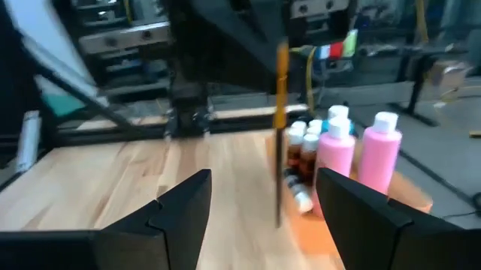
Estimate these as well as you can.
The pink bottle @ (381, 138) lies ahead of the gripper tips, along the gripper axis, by 23.1 centimeters.
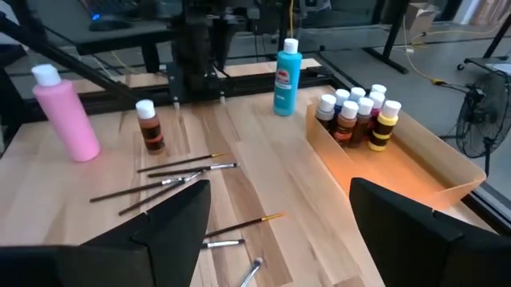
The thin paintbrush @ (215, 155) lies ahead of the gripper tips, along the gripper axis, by 34.5 centimeters.
